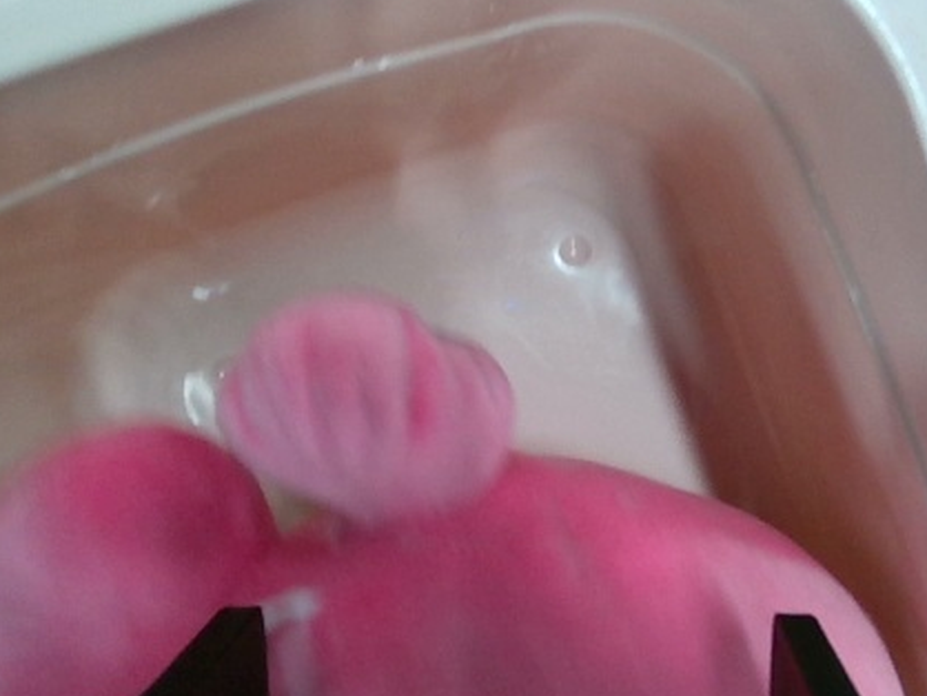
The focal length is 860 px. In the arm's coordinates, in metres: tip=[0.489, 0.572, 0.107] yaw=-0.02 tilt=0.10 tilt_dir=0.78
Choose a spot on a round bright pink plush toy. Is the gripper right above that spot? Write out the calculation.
Round bright pink plush toy: at (517, 661)
Spot straight below the gripper: (527, 631)
Gap right in the picture ≈ -0.002 m
Gap up in the picture ≈ -0.006 m
Picture right, in the arm's axes = (cos(yaw), sin(yaw)) = (cos(-0.02), sin(-0.02)) = (1.000, -0.020)
Picture up, in the arm's axes = (-sin(yaw), cos(yaw)) = (0.020, 1.000)
Move = gap right × picture right + gap up × picture up = -0.002 × (1.000, -0.020) + (-0.006) × (0.020, 1.000) = (-0.002, -0.006) m
New position = tip + move = (0.489, 0.572) + (-0.002, -0.006) = (0.487, 0.566) m
Length of the move = √((-0.002)² + (-0.006)²) = 0.006 m
Lined up (within 0.02 m)? 0.006 < 0.02, so yes
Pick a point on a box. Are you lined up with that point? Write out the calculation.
Box: at (595, 87)
Spot straight below the gripper: (527, 631)
Gap right in the picture ≈ 0.023 m
Gap up in the picture ≈ 0.122 m
Picture right, in the arm's axes = (cos(yaw), sin(yaw)) = (cos(-0.02), sin(-0.02)) = (1.000, -0.020)
Picture up, in the arm's axes = (-sin(yaw), cos(yaw)) = (0.020, 1.000)
Move = gap right × picture right + gap up × picture up = 0.023 × (1.000, -0.020) + 0.122 × (0.020, 1.000) = (0.025, 0.122) m
New position = tip + move = (0.489, 0.572) + (0.025, 0.122) = (0.514, 0.694) m
Length of the move = √(0.025² + 0.122²) = 0.125 m
Lined up (within 0.02 m)? 0.125 ≥ 0.02, so no
